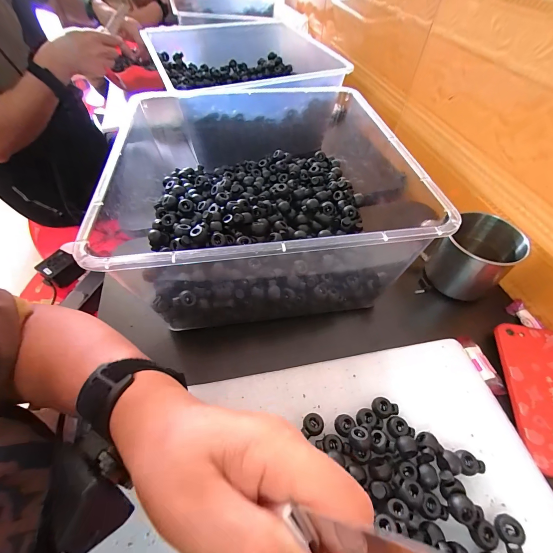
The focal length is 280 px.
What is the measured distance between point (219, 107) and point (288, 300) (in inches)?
12.34

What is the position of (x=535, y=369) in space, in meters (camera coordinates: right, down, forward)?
(0.259, 0.093, 0.285)

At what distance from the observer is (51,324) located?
0.800 ft

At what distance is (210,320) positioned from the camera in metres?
0.307

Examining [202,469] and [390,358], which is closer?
[202,469]

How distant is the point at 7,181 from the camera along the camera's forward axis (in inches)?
25.91

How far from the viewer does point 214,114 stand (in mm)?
419

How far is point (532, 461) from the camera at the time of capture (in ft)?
0.794

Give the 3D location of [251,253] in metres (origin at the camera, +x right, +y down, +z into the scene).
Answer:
(-0.018, -0.017, 0.204)

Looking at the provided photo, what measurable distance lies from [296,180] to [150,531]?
39.8 centimetres

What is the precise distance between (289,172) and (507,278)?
31.3 centimetres

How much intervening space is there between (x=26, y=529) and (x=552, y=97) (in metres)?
0.565

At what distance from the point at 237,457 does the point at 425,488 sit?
0.192 m

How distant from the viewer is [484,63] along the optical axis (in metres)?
0.350

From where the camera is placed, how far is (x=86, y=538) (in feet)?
0.478

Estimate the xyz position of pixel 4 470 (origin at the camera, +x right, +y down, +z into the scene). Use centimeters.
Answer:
(-17.7, 12.6, 18.5)

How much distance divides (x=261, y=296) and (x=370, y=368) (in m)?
0.132

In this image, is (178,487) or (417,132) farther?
(417,132)

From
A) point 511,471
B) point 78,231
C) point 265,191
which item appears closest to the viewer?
point 511,471

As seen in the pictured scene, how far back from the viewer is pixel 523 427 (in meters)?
0.257

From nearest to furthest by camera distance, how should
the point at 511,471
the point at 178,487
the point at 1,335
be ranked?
1. the point at 178,487
2. the point at 1,335
3. the point at 511,471

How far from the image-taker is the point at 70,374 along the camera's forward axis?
23.6 centimetres
